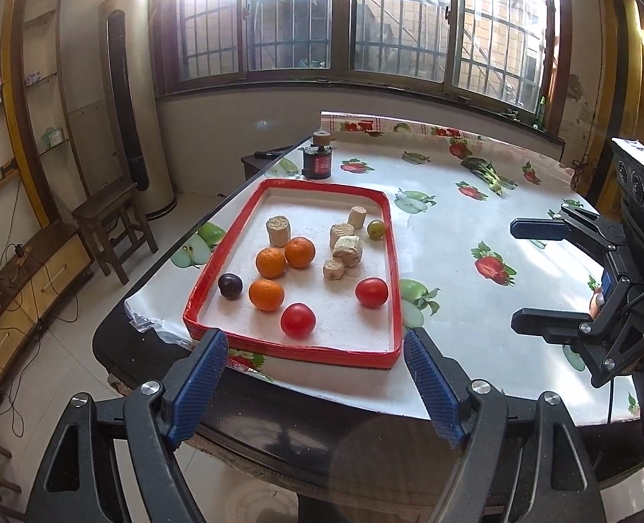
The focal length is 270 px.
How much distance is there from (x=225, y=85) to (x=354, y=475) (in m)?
1.94

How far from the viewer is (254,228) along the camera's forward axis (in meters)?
0.39

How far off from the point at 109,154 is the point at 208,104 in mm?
825

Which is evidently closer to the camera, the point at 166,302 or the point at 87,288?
the point at 166,302

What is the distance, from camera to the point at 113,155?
4.797 feet

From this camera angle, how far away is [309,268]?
33.4 centimetres

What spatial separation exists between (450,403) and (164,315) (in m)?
0.29

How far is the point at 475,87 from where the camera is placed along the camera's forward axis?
3.982 ft

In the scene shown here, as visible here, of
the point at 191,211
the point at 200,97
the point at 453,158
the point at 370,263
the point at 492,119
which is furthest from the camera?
the point at 191,211

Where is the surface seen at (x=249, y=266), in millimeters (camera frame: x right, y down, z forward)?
(-90, 6, 330)

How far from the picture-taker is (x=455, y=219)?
1.452 ft

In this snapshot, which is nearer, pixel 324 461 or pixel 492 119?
pixel 324 461

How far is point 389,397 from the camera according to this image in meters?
0.21

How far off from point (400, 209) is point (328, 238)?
6.32 inches

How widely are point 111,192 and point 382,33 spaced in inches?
72.57

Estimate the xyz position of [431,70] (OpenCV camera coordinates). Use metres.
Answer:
(0.667, -1.140, 1.258)

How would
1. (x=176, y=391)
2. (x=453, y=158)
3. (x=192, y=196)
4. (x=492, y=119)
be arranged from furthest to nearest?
1. (x=192, y=196)
2. (x=492, y=119)
3. (x=453, y=158)
4. (x=176, y=391)

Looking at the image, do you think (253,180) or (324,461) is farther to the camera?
(253,180)

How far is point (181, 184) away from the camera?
2039mm

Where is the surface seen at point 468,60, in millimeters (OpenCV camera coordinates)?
(883, -1183, 1126)

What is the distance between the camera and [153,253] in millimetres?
1501

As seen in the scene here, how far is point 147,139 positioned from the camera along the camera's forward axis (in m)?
1.49

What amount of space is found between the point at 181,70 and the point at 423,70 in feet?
5.84
